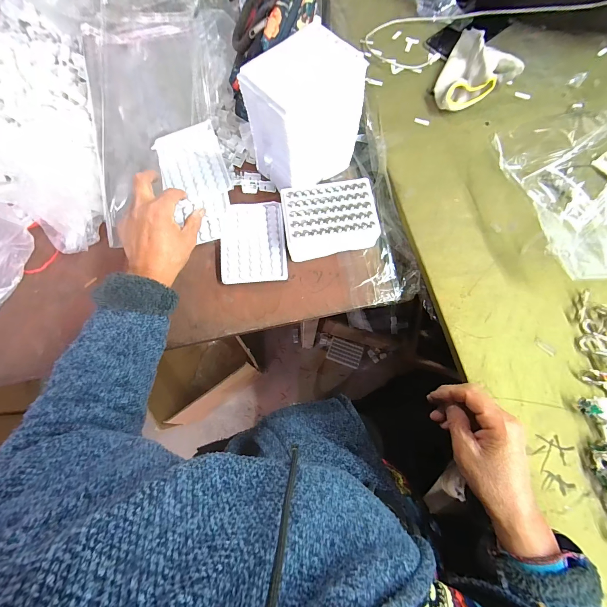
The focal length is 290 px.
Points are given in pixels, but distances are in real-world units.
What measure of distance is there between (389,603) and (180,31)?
70.3cm

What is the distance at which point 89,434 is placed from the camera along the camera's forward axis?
0.26m

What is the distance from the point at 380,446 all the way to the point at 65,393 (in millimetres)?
423

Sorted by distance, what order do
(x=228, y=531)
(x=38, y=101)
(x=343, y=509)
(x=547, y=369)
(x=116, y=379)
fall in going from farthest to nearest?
(x=38, y=101) → (x=547, y=369) → (x=116, y=379) → (x=343, y=509) → (x=228, y=531)

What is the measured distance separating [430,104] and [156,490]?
609mm

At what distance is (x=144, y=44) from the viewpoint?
0.46 m

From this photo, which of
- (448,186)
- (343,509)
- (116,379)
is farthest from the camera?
(448,186)

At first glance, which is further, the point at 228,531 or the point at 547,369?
the point at 547,369

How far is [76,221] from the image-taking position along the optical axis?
0.40m

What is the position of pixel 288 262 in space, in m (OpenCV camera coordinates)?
(-0.022, -0.061, 0.434)

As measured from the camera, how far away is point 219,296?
1.386ft

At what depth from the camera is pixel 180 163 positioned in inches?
17.89

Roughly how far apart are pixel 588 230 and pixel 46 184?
2.410 ft

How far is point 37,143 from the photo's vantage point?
455 mm

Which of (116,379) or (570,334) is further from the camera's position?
(570,334)

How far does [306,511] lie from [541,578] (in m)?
0.21

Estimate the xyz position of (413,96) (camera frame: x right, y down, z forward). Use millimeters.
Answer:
(184, -345, 484)

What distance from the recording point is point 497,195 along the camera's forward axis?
423 millimetres

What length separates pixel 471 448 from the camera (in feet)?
0.92

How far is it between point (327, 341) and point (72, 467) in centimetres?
92.1

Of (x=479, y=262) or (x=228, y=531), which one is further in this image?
(x=479, y=262)

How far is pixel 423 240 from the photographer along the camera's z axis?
402mm

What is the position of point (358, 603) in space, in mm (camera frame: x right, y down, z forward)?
(31, 171, 166)
